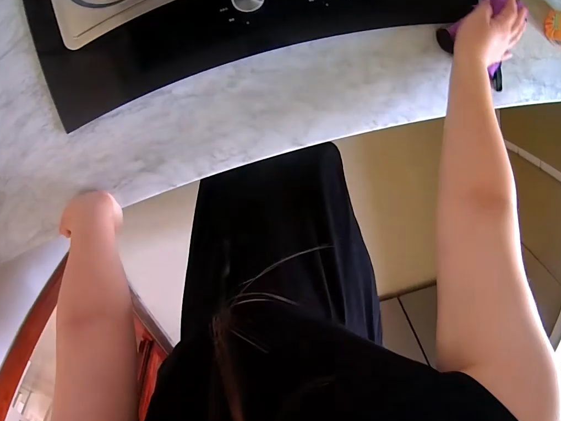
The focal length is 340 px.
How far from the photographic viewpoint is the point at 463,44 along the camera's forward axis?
14.14 inches

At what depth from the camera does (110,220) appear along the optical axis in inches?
16.75

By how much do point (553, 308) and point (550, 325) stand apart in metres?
0.094

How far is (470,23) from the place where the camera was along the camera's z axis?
35.1 cm

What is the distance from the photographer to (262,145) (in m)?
0.475

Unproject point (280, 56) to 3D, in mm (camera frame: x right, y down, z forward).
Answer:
(-2, -207, 419)

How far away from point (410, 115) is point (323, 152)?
0.411 meters

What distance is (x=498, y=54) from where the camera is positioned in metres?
0.381

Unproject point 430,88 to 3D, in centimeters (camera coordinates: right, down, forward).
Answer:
(21.8, -18.7, 44.4)

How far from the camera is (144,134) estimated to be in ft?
1.472

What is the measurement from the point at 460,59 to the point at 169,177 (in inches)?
17.29

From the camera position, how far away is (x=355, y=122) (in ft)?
1.545

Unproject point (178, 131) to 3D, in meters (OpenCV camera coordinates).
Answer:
(-0.143, -0.114, 0.452)

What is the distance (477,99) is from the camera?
34.6 cm

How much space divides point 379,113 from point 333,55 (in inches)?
4.29

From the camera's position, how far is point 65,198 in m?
0.484

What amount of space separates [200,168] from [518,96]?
0.540 metres
